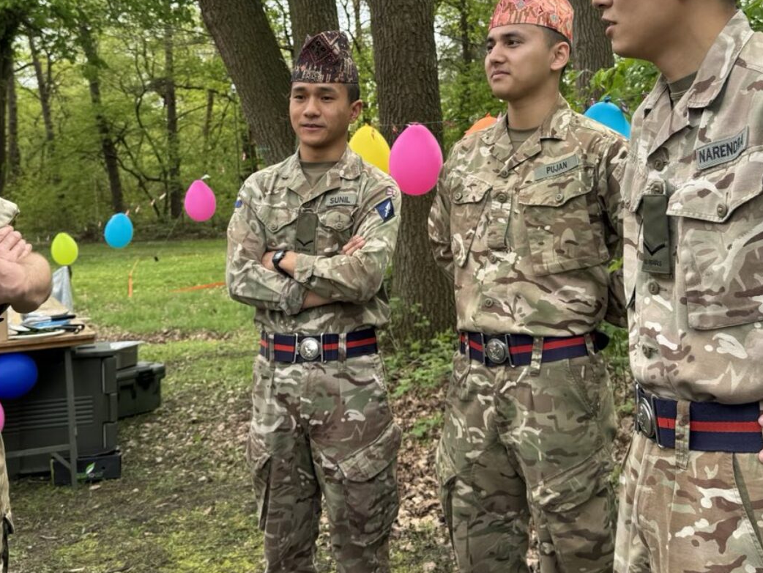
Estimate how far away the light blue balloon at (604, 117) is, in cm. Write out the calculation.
Edges: (585, 110), (630, 135)
True span: about 25.0 cm
Span in pixels = sqrt((630 - 585)^2 + (135 - 110)^2) = 51 px
Focal length: about 930 px
Depth = focal length * true span / span in pixels = 930 * 25.0 / 51 = 455.9 cm
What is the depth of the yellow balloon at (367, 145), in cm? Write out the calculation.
Edges: (351, 137), (388, 170)
True span: about 31.9 cm
Span in pixels = sqrt((388 - 351)^2 + (170 - 137)^2) = 50 px
Depth = focal length * true span / span in pixels = 930 * 31.9 / 50 = 593.3 cm
